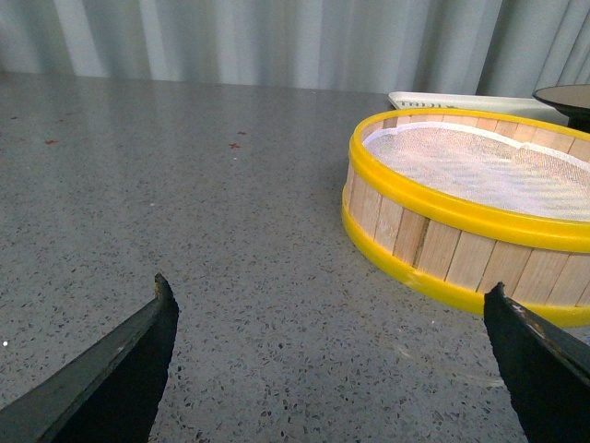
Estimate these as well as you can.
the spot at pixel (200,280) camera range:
23.4 cm
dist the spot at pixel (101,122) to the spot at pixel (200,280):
37.5 cm
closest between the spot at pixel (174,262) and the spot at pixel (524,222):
the spot at pixel (524,222)
